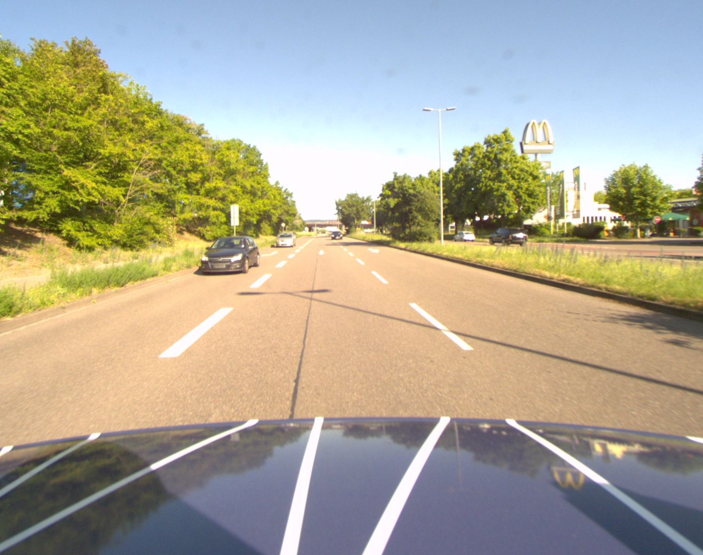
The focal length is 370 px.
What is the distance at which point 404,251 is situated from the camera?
25.1 metres

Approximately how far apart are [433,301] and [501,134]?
54.0 m

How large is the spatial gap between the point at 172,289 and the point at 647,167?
4776 centimetres

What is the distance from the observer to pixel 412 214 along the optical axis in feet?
108

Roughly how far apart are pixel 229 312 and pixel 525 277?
8157 millimetres

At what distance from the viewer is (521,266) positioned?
12219 millimetres

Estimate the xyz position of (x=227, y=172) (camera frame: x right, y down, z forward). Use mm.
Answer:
(-12933, -10883, 36715)

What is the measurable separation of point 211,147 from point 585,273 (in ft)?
130

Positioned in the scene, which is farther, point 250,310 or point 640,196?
point 640,196

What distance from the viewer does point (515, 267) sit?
12413mm

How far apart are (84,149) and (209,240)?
19088 mm

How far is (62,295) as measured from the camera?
25.1 feet

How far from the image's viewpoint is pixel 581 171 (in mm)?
48657

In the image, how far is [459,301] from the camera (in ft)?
28.3

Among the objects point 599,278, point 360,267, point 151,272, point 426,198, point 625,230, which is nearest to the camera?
point 599,278

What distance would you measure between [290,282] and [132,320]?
539 centimetres

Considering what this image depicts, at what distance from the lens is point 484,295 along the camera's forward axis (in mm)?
9207

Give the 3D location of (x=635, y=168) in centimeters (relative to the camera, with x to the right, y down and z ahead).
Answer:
(2959, -1164, 4076)

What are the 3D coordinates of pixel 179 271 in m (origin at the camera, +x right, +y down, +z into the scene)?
(-6.70, -0.23, 13.95)

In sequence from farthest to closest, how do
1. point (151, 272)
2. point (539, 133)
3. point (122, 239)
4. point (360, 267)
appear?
point (539, 133)
point (122, 239)
point (360, 267)
point (151, 272)

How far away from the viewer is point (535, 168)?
5467cm

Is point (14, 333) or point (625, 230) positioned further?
point (625, 230)

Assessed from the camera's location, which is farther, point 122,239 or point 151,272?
point 122,239
